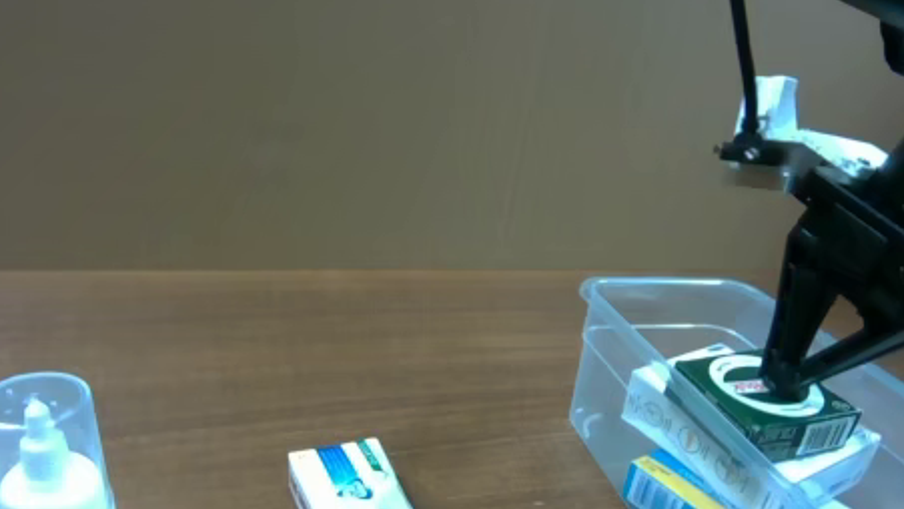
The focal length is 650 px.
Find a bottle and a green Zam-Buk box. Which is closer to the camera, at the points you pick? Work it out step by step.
Bottle: at (35, 427), depth: about 18.2 cm
Green Zam-Buk box: at (792, 429), depth: about 30.9 cm
Depths: 18.2 < 30.9
Closer to the camera: bottle
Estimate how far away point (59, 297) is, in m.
0.515
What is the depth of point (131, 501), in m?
0.336
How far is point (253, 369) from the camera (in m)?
0.458
